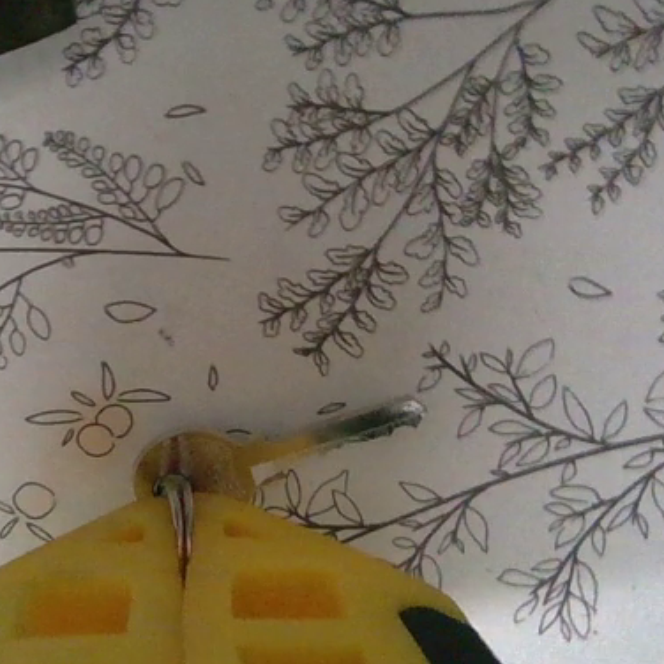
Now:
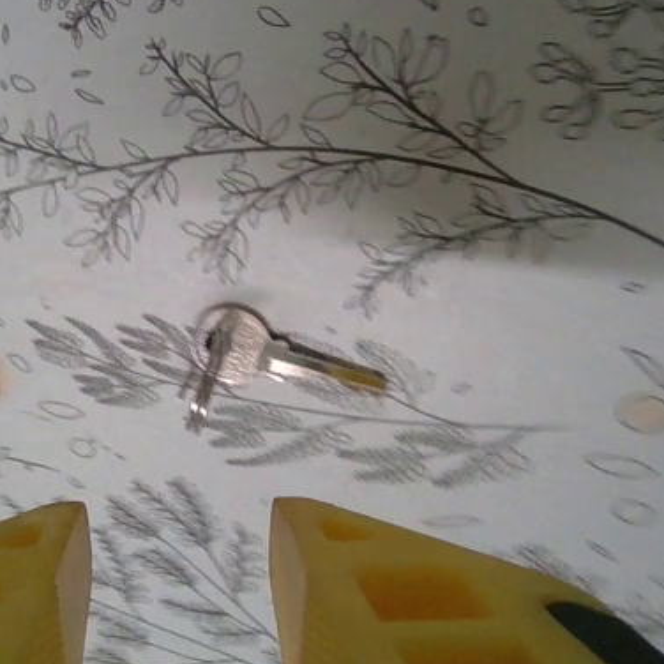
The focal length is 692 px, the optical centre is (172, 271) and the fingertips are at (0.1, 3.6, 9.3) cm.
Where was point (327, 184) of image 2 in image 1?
out of view
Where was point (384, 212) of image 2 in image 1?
out of view
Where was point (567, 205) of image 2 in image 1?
out of view
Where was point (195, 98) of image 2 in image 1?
[498, 406]
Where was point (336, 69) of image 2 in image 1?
out of view
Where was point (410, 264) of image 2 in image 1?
out of view
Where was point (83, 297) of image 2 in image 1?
out of view
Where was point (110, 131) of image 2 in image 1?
[381, 475]
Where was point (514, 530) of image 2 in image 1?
out of view
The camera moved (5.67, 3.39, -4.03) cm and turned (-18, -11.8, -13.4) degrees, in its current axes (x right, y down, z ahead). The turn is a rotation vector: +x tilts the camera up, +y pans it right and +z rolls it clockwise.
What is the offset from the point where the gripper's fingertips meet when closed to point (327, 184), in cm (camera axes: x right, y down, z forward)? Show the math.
Match in image 1: out of view, so can't triangulate
Depth by eye ≈ 12.5 cm
Right of the camera = (x − centre x) × depth / focal length = (327 − 172) × 12.5 / 692 = 2.8 cm
Down from the camera = (y − centre y) × depth / focal length = (184 − 271) × 12.5 / 692 = -1.6 cm
From the fingertips = (right, down, depth) − fingertips = (2.8, -1.6, 12.5) − (0.1, 3.6, 9.3) = (2.7, -5.2, 3.2) cm
Between the fingers? no
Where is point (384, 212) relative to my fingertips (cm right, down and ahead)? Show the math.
Match in image 1: out of view, so can't triangulate
Depth by eye ≈ 12.4 cm
Right of the camera = (x − centre x) × depth / focal length = (384 − 172) × 12.4 / 692 = 3.8 cm
Down from the camera = (y − centre y) × depth / focal length = (212 − 271) × 12.4 / 692 = -1.1 cm
From the fingertips = (right, down, depth) − fingertips = (3.8, -1.1, 12.4) − (0.1, 3.6, 9.3) = (3.7, -4.7, 3.1) cm
Between the fingers? no
